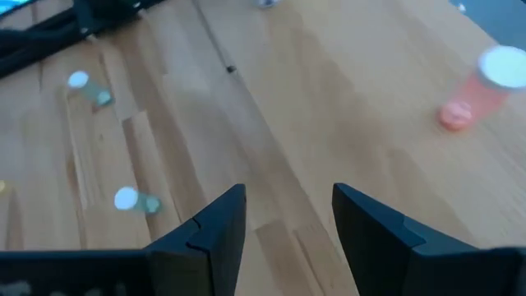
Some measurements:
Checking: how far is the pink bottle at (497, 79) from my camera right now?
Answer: 13.9cm
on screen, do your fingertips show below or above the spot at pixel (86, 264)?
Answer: above
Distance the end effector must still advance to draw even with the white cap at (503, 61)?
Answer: 5.4cm
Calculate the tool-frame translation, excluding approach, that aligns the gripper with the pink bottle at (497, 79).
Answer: 11.0cm right / 4.1cm up
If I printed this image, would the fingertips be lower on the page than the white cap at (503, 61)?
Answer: yes
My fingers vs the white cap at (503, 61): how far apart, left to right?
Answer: 11.5cm right
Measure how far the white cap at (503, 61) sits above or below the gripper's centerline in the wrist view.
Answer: 5.0cm up
